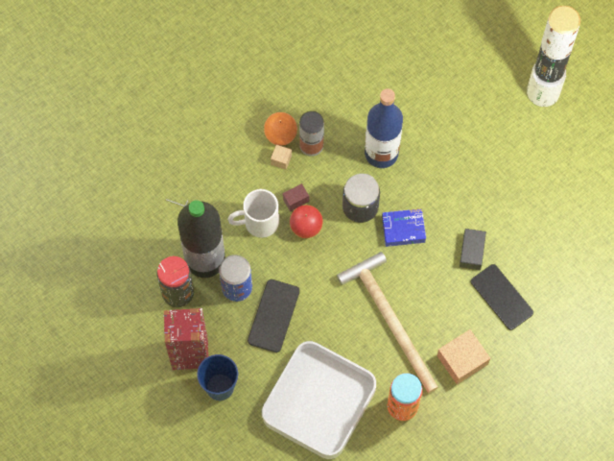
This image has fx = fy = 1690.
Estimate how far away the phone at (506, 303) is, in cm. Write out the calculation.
True size ≈ 13.9 cm
Endpoints: (482, 272), (522, 322)
Size in pixels = √((522 - 482)² + (322 - 272)²) = 64 px
Distance from the camera = focal length × true size / size in pixels = 1690 × 13.9 / 64 = 367.0 cm
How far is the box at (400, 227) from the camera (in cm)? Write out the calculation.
True size ≈ 8.6 cm
Endpoints: (384, 229), (423, 225)
Size in pixels = √((423 - 384)² + (229 - 225)²) = 39 px
Distance from the camera = focal length × true size / size in pixels = 1690 × 8.6 / 39 = 372.7 cm
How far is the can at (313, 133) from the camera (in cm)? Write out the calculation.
True size ≈ 5.2 cm
Endpoints: (299, 133), (323, 133)
Size in pixels = 323 - 299 = 24 px
Distance from the camera = focal length × true size / size in pixels = 1690 × 5.2 / 24 = 366.2 cm
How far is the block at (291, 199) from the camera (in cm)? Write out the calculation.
True size ≈ 5.3 cm
Endpoints: (284, 203), (306, 192)
Size in pixels = √((306 - 284)² + (203 - 192)²) = 25 px
Distance from the camera = focal length × true size / size in pixels = 1690 × 5.3 / 25 = 358.3 cm
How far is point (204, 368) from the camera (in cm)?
351.9
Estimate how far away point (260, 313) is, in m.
3.628
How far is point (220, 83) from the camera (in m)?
3.828
